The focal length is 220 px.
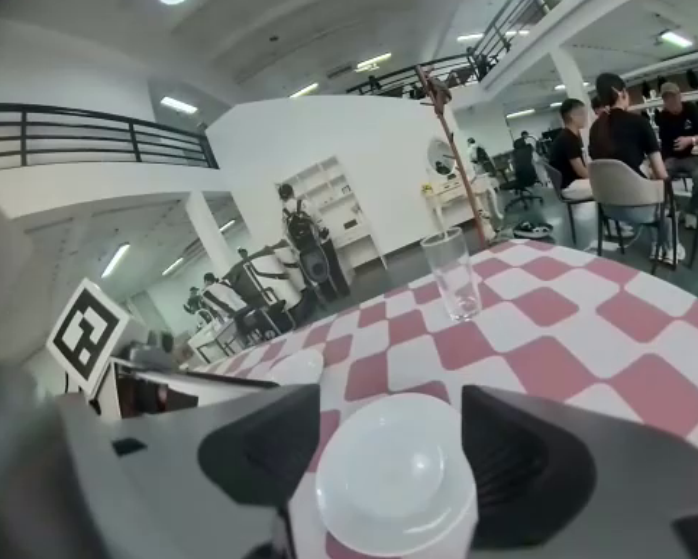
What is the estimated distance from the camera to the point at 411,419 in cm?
19.1

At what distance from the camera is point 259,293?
8.909ft

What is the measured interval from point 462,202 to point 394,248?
1.412 m

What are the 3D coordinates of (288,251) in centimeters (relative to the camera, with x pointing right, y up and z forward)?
(-96.8, 44.9, 351.1)

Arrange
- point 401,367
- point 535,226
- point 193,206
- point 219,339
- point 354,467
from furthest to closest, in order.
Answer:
1. point 193,206
2. point 219,339
3. point 535,226
4. point 401,367
5. point 354,467

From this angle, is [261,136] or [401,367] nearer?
[401,367]

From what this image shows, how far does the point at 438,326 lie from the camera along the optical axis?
1.021ft

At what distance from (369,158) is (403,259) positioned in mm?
1725

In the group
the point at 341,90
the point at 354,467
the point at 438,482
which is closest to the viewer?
the point at 438,482

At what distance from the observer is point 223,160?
352.2 centimetres

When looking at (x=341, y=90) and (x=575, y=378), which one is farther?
(x=341, y=90)

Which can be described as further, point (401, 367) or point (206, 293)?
point (206, 293)

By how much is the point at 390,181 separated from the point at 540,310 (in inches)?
138.71

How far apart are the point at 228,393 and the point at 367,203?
11.763ft

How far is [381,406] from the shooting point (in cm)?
22.1

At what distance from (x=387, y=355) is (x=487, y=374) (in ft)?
0.495

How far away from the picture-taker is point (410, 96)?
4.276 metres

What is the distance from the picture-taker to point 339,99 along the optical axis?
3019 millimetres

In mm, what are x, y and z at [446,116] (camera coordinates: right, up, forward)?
(1541, 2780, 2942)

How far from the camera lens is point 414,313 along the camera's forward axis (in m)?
0.380

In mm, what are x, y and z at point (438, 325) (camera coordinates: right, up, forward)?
(136, -71, 315)

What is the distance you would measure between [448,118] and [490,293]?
13.315 feet

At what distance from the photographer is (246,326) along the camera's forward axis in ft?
7.350
